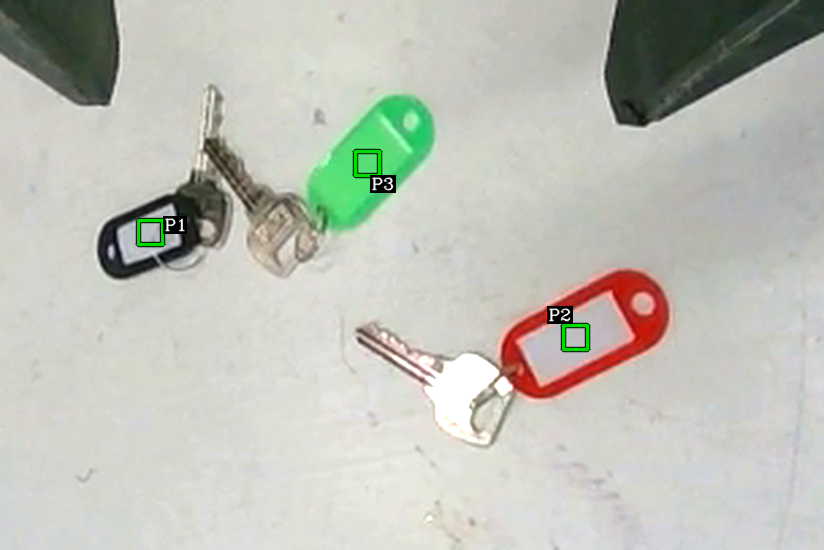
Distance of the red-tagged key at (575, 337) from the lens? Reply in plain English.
Looks like 11 in.
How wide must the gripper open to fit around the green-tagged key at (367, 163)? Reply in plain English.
1 in, roughly.
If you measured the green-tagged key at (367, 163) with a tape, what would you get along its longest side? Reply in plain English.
I'd guess 2 in.
